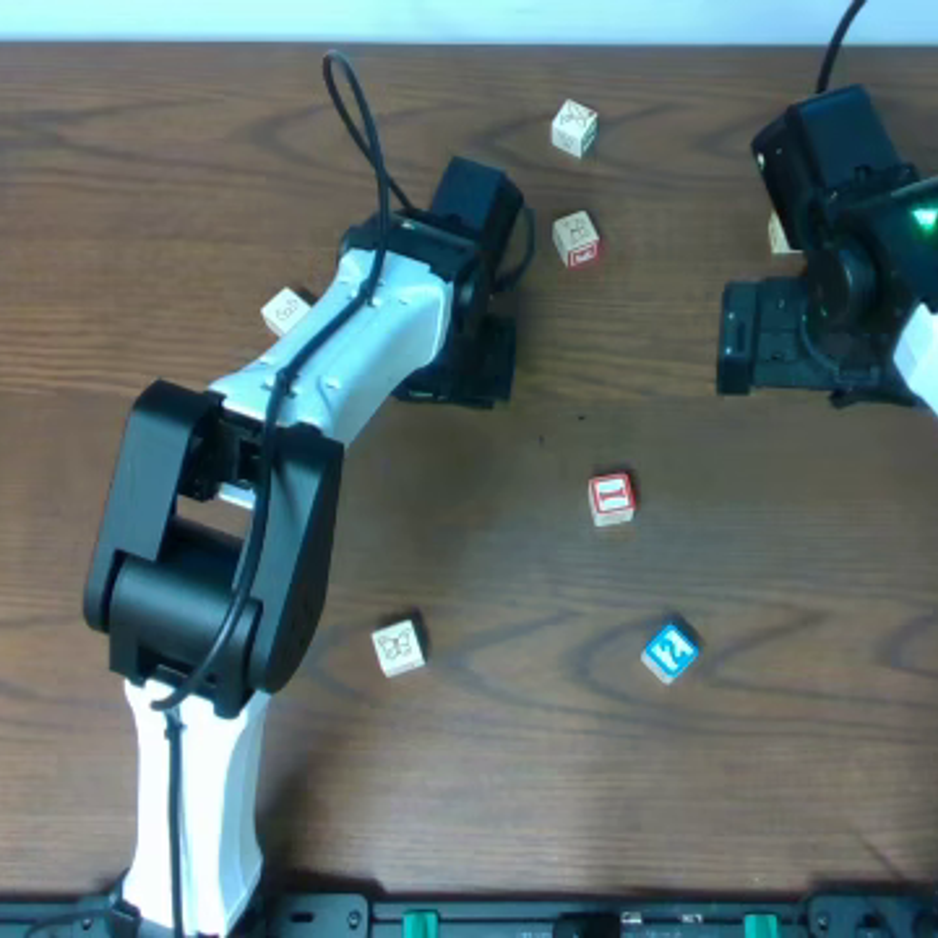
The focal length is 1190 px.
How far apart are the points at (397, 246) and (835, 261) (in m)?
0.269
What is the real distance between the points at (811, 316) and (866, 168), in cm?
8.5
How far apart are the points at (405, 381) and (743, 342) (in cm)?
27.1
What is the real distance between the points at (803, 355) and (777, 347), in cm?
1.8
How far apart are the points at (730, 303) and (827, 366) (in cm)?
8.6
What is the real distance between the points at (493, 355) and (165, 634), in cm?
39.2
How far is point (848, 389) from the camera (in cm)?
67.9
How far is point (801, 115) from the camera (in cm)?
57.1
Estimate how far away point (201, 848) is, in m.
0.620
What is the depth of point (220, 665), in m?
0.531
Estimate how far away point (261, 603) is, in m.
0.519
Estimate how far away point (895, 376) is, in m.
0.678
